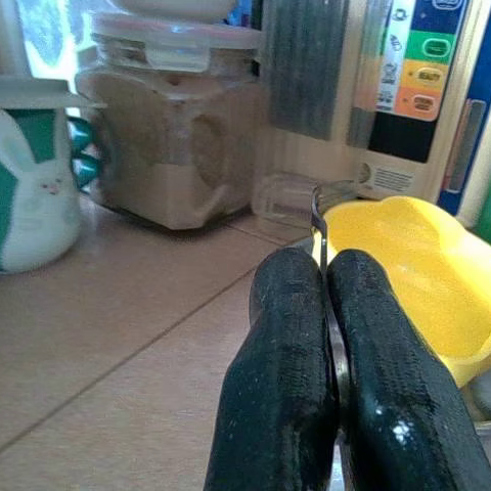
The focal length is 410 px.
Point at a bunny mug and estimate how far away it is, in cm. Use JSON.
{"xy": [23, 215], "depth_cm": 23.0}
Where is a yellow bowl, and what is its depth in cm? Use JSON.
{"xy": [463, 296], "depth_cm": 22.7}
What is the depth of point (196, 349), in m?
0.21
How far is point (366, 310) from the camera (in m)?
0.07
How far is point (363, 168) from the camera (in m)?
0.35
